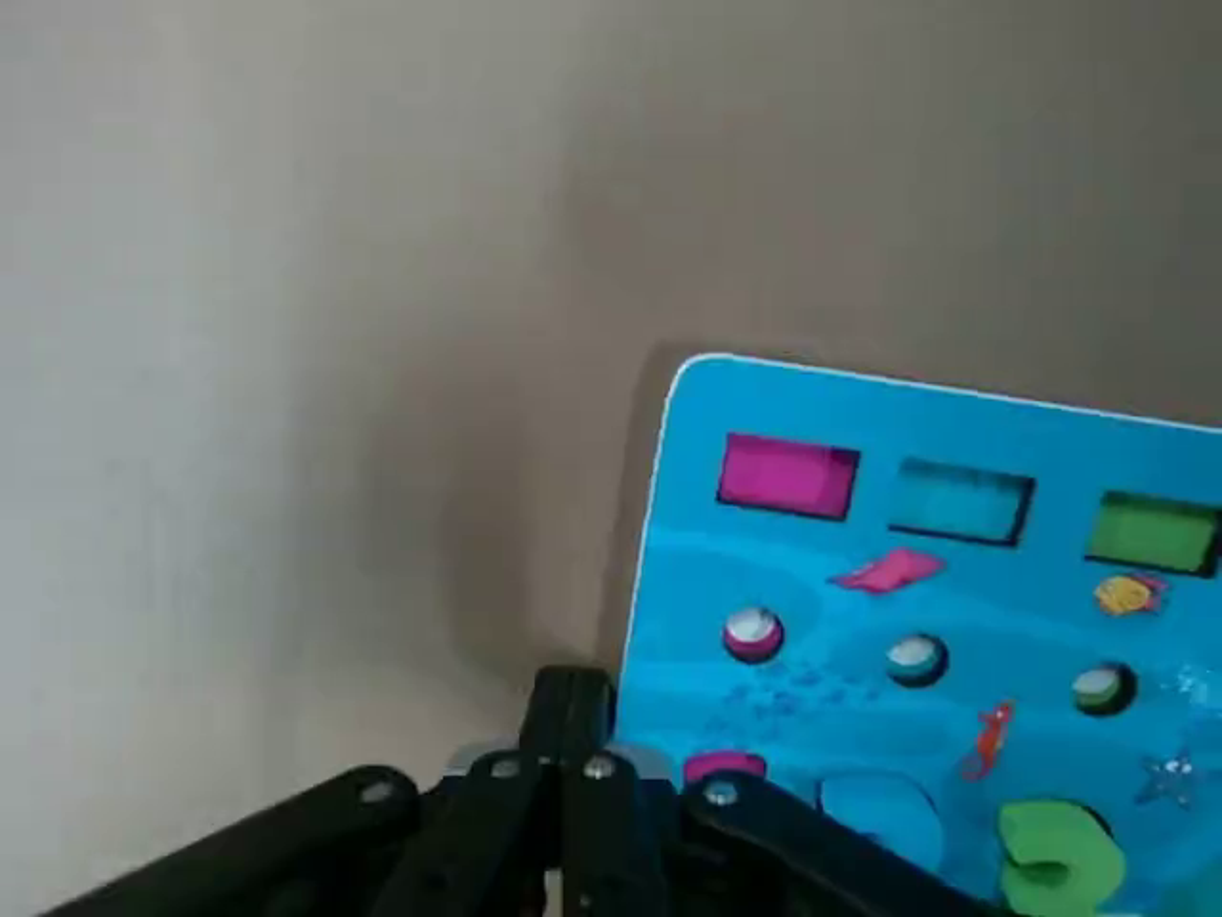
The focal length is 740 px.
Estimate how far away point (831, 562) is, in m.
0.142
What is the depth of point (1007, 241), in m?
0.131
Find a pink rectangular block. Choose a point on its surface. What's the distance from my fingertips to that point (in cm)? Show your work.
Where the fingertips would meet: at (575, 709), depth ~ 15.6 cm
Pink rectangular block: at (783, 476), depth ~ 14.0 cm
Ahead = object depth - fingertip depth = 14.0 - 15.6 = -1.6 cm
Right of the fingertips ~ 4.0 cm
Down from the fingertips ~ -4.9 cm
Total distance = sqrt(ahead**2 + right**2 + down**2) = sqrt((-1.6)**2 + 4.0**2 + (-4.9)**2) = 6.5 cm
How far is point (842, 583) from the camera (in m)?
0.143
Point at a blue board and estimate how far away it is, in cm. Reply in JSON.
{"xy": [1020, 612], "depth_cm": 14.4}
